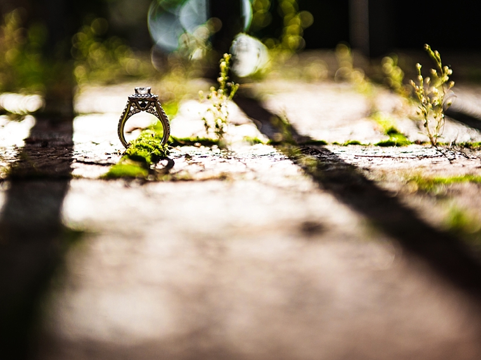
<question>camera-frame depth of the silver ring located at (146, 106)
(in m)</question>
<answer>0.325 m</answer>
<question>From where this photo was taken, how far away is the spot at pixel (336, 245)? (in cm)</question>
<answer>23.5 cm</answer>
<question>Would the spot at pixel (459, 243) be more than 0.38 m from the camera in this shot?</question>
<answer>no</answer>
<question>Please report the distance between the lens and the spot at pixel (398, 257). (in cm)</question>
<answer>22.8 cm</answer>
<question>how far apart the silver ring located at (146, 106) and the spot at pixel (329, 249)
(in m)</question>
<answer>0.125 m</answer>
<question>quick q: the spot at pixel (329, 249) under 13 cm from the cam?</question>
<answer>no</answer>
